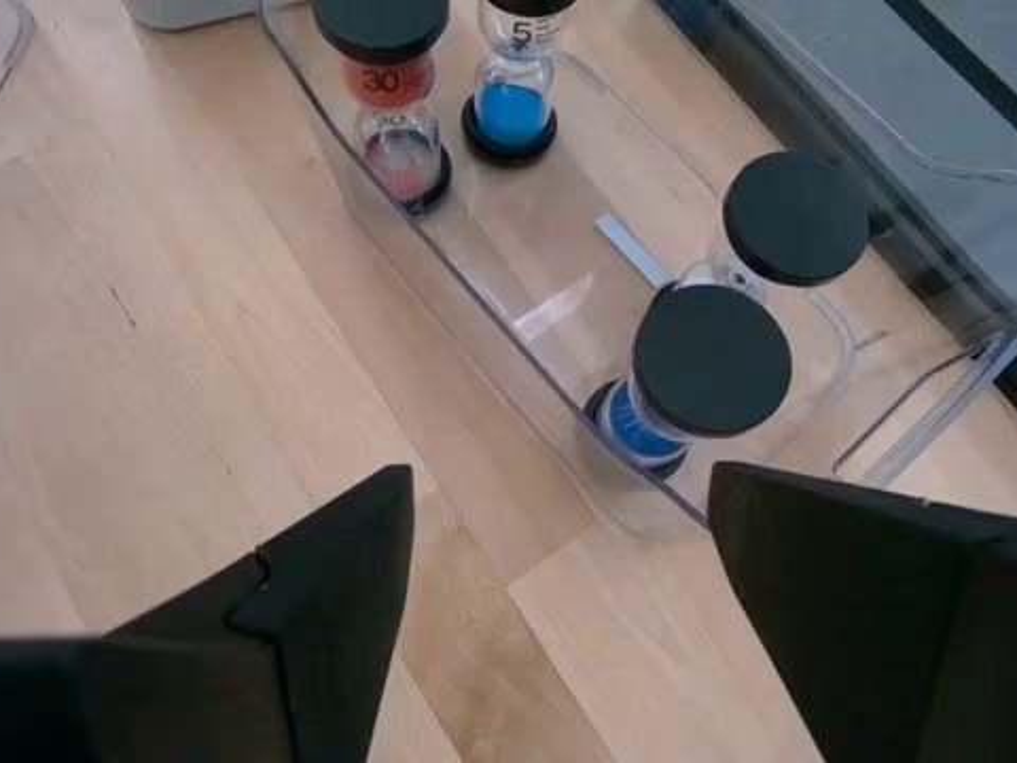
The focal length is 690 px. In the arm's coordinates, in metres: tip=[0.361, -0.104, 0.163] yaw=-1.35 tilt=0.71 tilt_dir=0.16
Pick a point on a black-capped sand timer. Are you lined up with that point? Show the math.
Black-capped sand timer: pixel (384, 32)
Going straight down, the gripper lands at: (511, 575)
Error right in the image ≈ -0.047 m
Error up in the image ≈ 0.165 m
Image right, in the arm's axes = (cos(yaw), sin(yaw)) = (cos(-1.35), sin(-1.35)) = (0.219, -0.976)
Image up, in the arm's axes = (-sin(yaw), cos(yaw)) = (0.976, 0.219)
Move = error right × image right + error up × image up = -0.047 × (0.219, -0.976) + 0.165 × (0.976, 0.219) = (0.151, 0.082) m
Goal = tip + move = (0.361, -0.104) + (0.151, 0.082) = (0.512, -0.022) m
Distance to move = √(0.151² + 0.082²) = 0.172 m
Lined up (within 0.02 m)? 0.172 ≥ 0.02, so no
